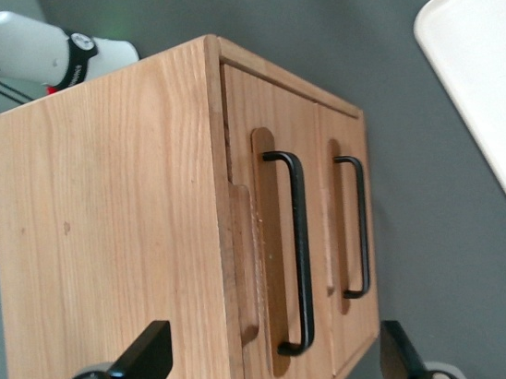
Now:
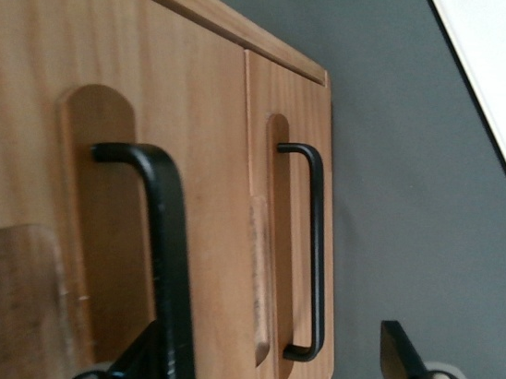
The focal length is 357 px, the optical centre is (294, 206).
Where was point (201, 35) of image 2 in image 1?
[293, 102]
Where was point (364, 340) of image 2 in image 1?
[400, 305]
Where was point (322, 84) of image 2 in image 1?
[358, 119]
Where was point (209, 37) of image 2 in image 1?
[296, 102]
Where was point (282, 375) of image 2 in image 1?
[343, 309]
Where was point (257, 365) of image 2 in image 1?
[328, 296]
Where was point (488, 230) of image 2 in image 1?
[483, 213]
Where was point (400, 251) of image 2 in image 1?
[421, 234]
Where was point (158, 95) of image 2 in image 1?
[278, 134]
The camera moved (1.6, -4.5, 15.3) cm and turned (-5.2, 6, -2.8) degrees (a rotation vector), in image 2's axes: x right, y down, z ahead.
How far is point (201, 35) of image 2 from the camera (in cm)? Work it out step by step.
Match in image 1: (293, 102)
Lens distortion: small
With the camera's turn undone = (293, 102) rotated by (5.2, -6, 2.8) degrees = (261, 64)
Parallax in x = 261 - 201 = 60 px
Pixels from centre = 261 - 294 = -33 px
Depth = (focal length · move right - pixels from centre · move ahead) / parallax = (357 · 1.6 - (-33) · 15.3) / 60 = (571.2 - (-504.9)) / 60 = 1076.1 / 60 = 17.9 cm
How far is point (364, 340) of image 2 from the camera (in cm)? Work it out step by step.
Match in image 1: (400, 305)
Lens distortion: small
With the camera's turn undone = (400, 305) rotated by (5.2, -6, 2.8) degrees = (355, 273)
Parallax in y = 273 - 340 = -67 px
Pixels from centre = 273 - 206 = 67 px
Depth = (focal length · move down - pixels from centre · move ahead) / parallax = (357 · (-4.5) - 67 · 15.3) / (-67) = (-1606.5 - 1025.1) / (-67) = -2631.6 / (-67) = 39.3 cm
